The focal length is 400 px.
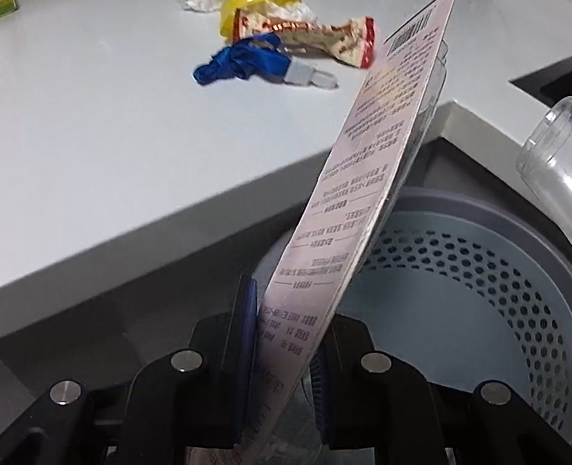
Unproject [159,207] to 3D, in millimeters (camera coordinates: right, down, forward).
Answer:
(-62, -12, 188)

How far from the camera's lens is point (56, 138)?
22.2 centimetres

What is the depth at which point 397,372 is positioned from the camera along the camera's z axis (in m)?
0.08

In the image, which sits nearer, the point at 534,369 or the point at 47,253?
the point at 47,253

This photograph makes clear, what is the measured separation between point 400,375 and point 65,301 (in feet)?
0.56

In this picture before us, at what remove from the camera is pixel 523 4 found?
22.95 inches

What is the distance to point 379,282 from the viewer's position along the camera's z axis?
1.183 ft

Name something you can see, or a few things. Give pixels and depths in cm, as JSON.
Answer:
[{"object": "white counter", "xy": [37, 156], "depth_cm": 20.9}, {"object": "blue scrap", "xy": [236, 67], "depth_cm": 27.0}, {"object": "snack wrapper", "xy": [319, 38], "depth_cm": 28.4}, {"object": "flat printed package", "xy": [370, 169], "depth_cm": 10.1}]

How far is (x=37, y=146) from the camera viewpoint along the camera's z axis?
0.21m

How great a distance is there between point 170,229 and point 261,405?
4.98 inches

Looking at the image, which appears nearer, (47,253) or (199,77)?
(47,253)

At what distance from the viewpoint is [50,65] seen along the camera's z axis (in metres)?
0.30

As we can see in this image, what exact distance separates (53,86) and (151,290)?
0.630ft

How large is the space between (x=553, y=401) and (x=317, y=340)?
0.918ft

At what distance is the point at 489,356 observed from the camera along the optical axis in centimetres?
33.7

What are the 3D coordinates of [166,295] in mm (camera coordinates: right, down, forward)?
(-78, 42, 248)

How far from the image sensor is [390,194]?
3.62 inches

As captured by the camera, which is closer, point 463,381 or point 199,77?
point 199,77
